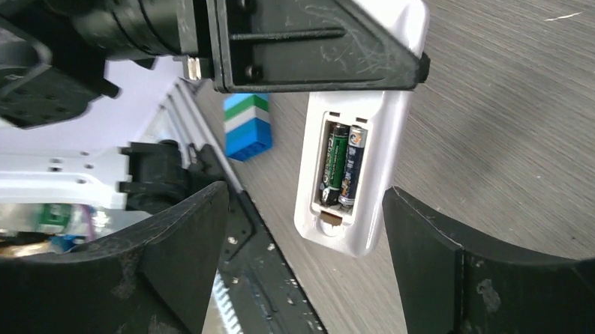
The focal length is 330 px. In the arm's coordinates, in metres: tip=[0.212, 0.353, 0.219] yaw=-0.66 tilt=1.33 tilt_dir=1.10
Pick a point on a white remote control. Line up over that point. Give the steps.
White remote control: pixel (382, 124)
Spot straight below the gripper: (332, 201)
Offset right in the picture ≈ 0.036 m
Offset up in the picture ≈ 0.028 m
Picture right, in the arm's axes = (cos(yaw), sin(yaw)) = (cos(-0.66), sin(-0.66)) = (0.790, -0.613)
Picture up, in the arm's axes = (-sin(yaw), cos(yaw)) = (0.613, 0.790)
Move = offset right × picture right + offset up × picture up = 0.036 × (0.790, -0.613) + 0.028 × (0.613, 0.790) = (0.046, 0.000) m
Goal = tip + move = (0.212, 0.353) + (0.046, 0.000) = (0.258, 0.353) m
Length of the move = √(0.046² + 0.000²) = 0.046 m
Lined up already (within 0.02 m)? 0.046 ≥ 0.02, so no
